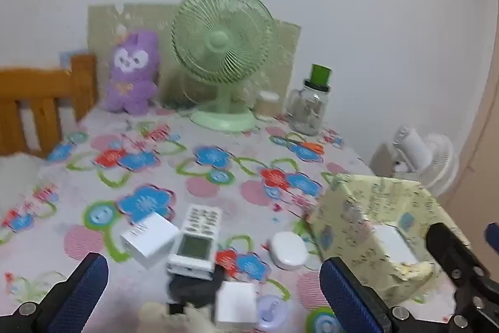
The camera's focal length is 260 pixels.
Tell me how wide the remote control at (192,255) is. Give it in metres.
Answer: 0.044m wide.
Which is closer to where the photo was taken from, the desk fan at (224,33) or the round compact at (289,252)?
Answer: The round compact is closer to the camera.
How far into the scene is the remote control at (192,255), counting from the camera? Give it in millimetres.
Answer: The camera is 254mm from the remote control at (192,255).
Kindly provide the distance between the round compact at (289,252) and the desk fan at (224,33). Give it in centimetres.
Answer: Best guess: 39.4cm.
